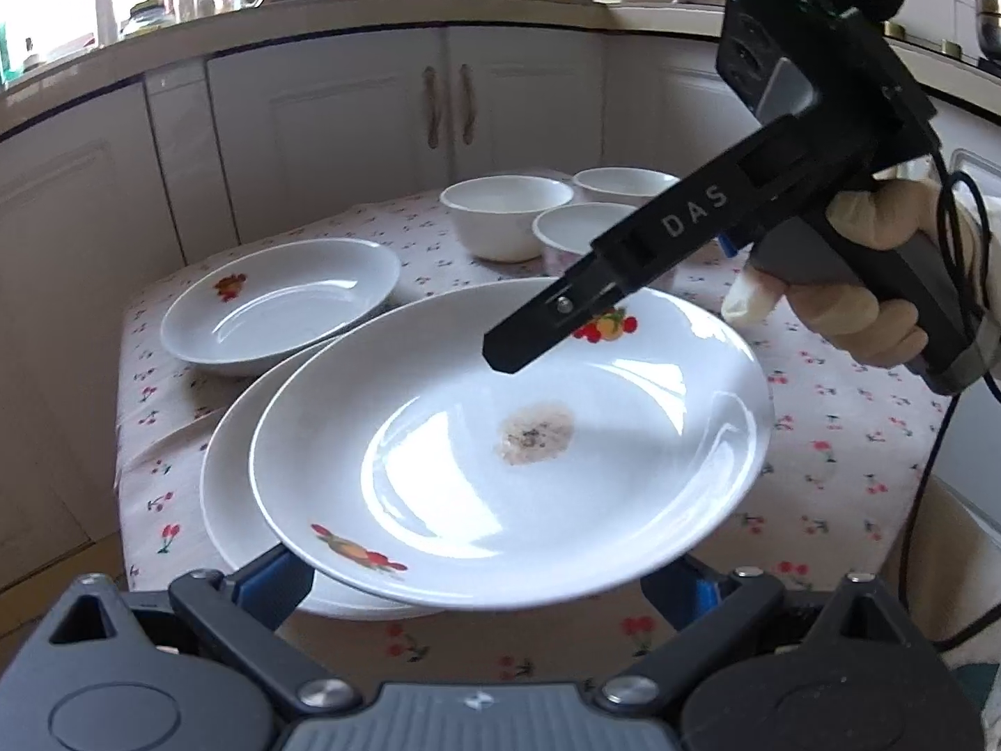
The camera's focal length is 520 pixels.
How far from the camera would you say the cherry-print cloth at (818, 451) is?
approximately 23.6 cm
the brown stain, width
approximately 2.7 cm
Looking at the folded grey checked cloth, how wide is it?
No folded grey checked cloth in view, so I can't say.
